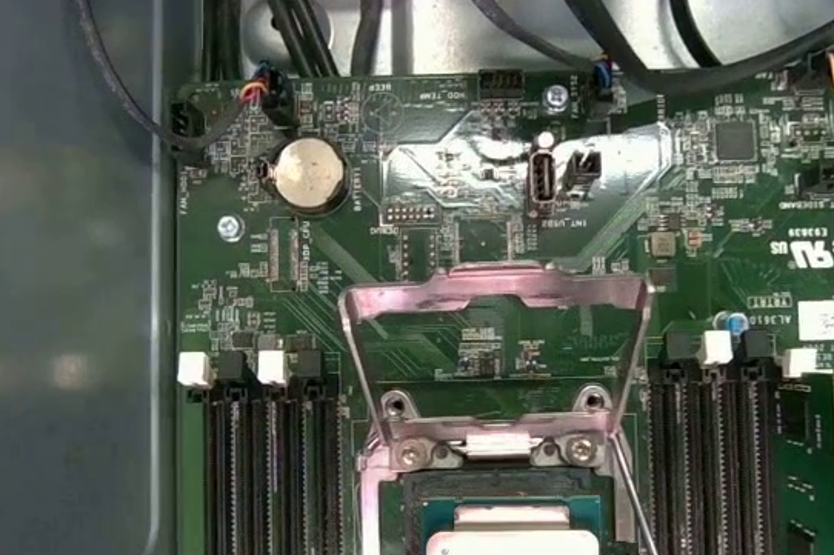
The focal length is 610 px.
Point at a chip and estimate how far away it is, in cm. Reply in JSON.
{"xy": [733, 134], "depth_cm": 17.7}
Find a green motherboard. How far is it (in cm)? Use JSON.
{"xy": [780, 211], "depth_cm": 17.6}
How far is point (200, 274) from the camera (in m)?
0.18
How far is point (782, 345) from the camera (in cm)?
17.5
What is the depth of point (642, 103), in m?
0.18
